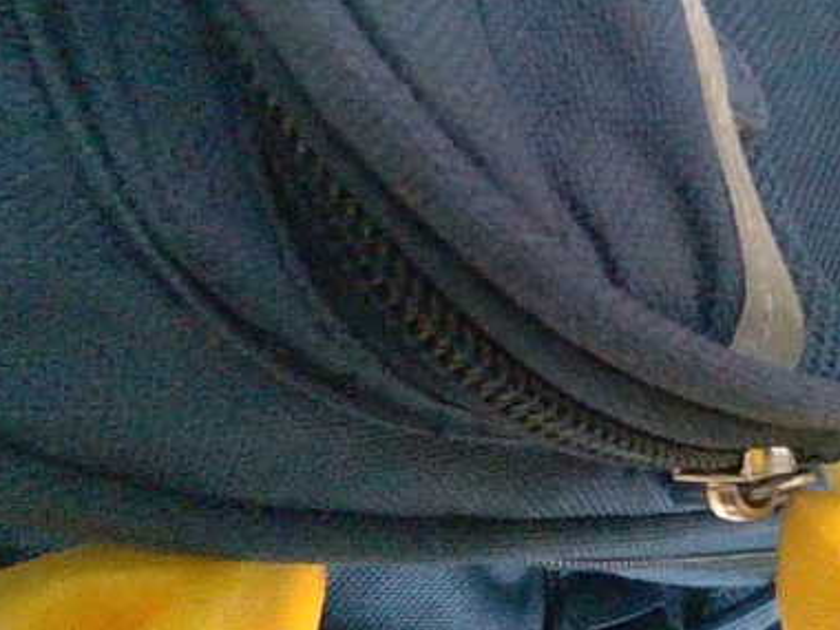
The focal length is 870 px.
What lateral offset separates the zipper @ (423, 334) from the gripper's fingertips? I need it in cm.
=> left by 1.1 centimeters
